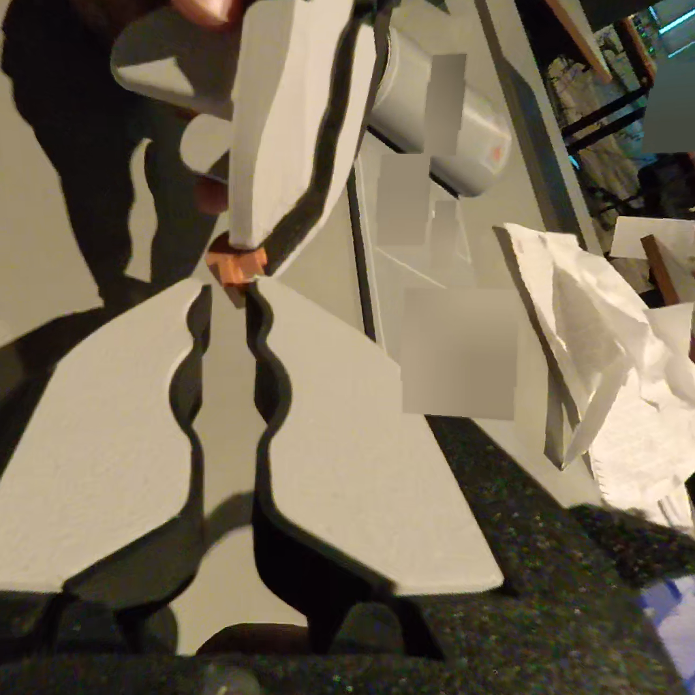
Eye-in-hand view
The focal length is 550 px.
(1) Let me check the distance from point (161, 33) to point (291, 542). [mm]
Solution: 132 millimeters
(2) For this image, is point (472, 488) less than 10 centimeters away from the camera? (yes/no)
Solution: yes
